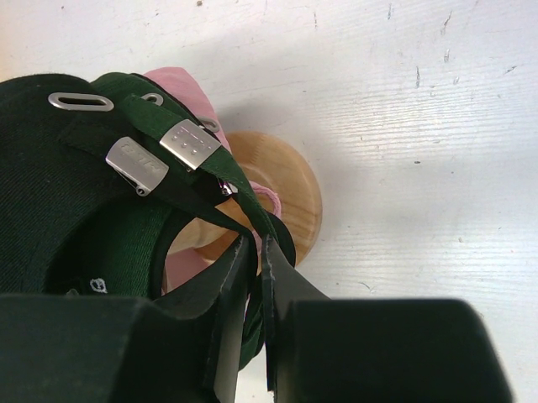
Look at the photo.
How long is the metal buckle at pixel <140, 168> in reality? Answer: Maybe 2.2 centimetres.
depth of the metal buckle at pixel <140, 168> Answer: Roughly 12.5 centimetres from the viewpoint.
